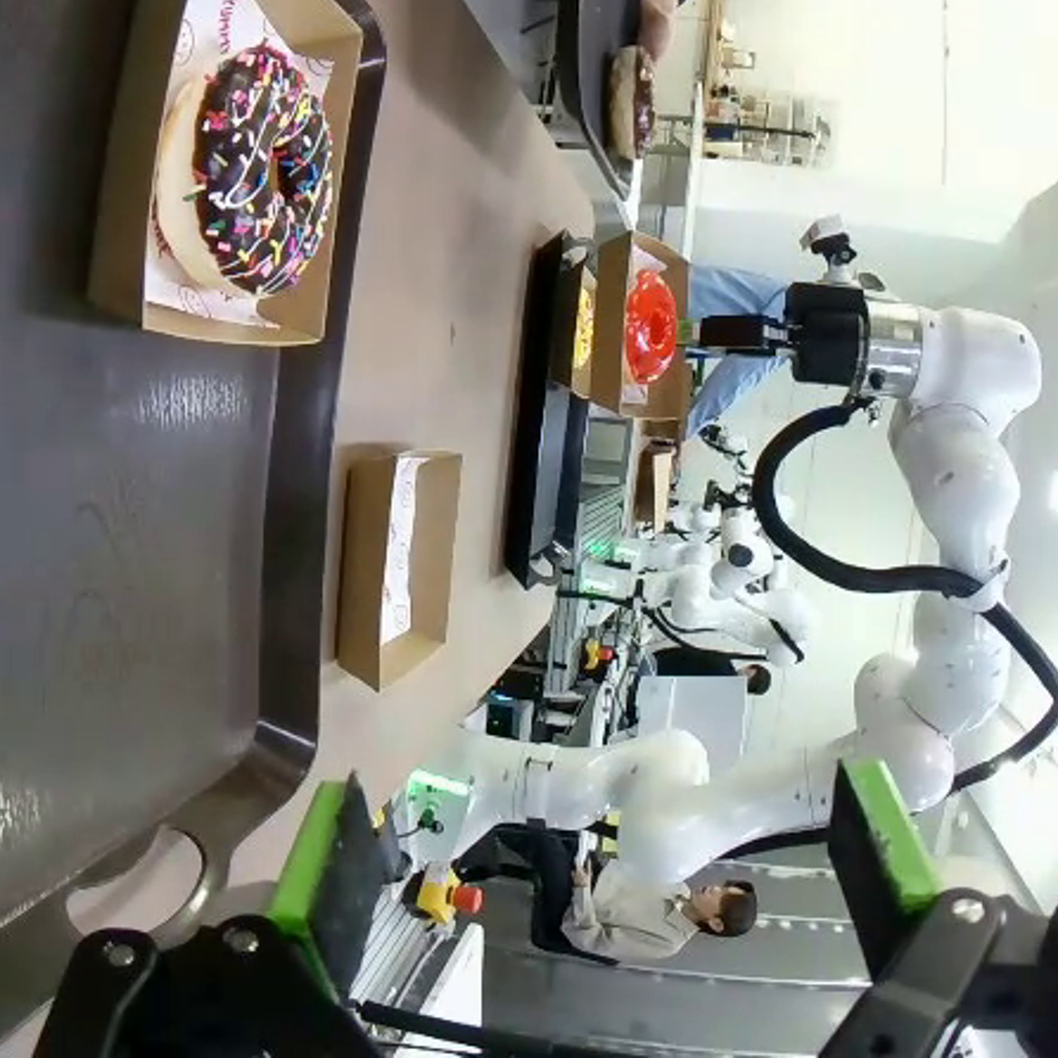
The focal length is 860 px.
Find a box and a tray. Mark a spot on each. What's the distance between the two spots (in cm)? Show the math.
Box: at (413, 553), depth ~ 60.9 cm
Tray: at (103, 494), depth ~ 26.6 cm
Gap across the image ~ 5.0 cm
Depth gap = 60.9 - 26.6 = 34.3 cm
Straight-line distance = sqrt(gap across the image**2 + depth gap**2) = sqrt(5.0**2 + 34.3**2) = 34.7 cm
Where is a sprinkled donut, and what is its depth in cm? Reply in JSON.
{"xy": [245, 150], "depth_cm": 25.2}
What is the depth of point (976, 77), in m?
3.96
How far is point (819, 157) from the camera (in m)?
4.40
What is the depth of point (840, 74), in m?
4.23
